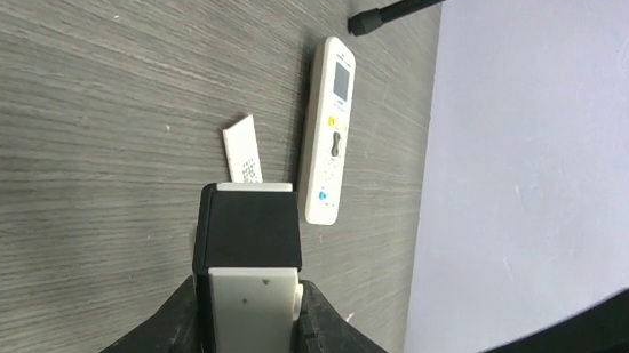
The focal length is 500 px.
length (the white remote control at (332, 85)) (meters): 0.130
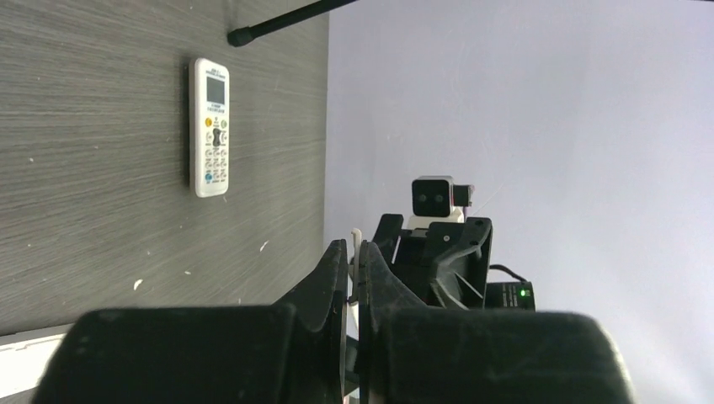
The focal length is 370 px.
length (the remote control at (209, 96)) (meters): 0.131
